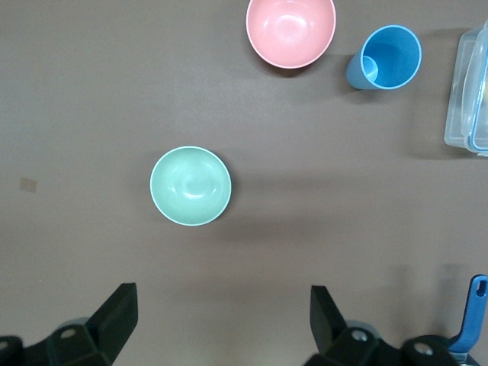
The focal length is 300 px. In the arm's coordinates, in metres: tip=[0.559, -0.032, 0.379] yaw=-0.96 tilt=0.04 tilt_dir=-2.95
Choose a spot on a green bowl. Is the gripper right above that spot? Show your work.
Green bowl: pixel (191, 186)
Spot straight below the gripper: (241, 185)
Gap right in the picture: about -0.091 m
Gap up in the picture: about 0.000 m
Picture right, in the arm's axes = (cos(yaw), sin(yaw)) = (cos(-0.96), sin(-0.96)) = (0.574, -0.819)
Picture up, in the arm's axes = (-sin(yaw), cos(yaw)) = (0.819, 0.574)
Move = gap right * picture right + gap up * picture up = -0.091 * (0.574, -0.819) + 0.000 * (0.819, 0.574) = (-0.052, 0.075) m
Target = tip + move = (0.559, -0.032) + (-0.052, 0.075) = (0.507, 0.043) m
Length of the move = sqrt((-0.052)^2 + 0.075^2) = 0.091 m
Lined up (within 0.02 m)? 0.091 >= 0.02, so no
